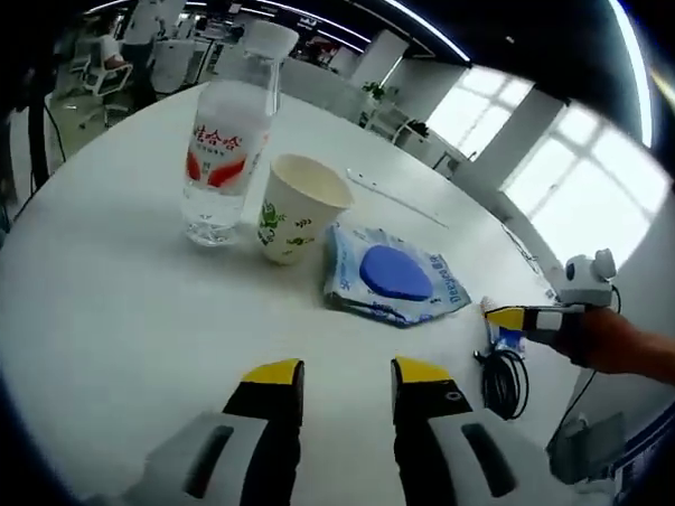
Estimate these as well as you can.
Can you tell how far the point at (308, 404) is from the camera? (in centimeters) -> 13.8 cm
does the point at (153, 270) sit closer to the lens than the point at (416, 333) does
True or false? -> true
Give the depth of the point at (334, 311) relative to the camera. (in centimeters) -> 20.7 cm
Tell me whether the point at (344, 183) is closer to the camera than the point at (209, 375). True or false? -> false
The point at (434, 373) — depth? (in centimeters) -> 8.7 cm
How far is it from the point at (308, 404) over to the point at (334, 311)? (in centimeters) -> 8.8 cm
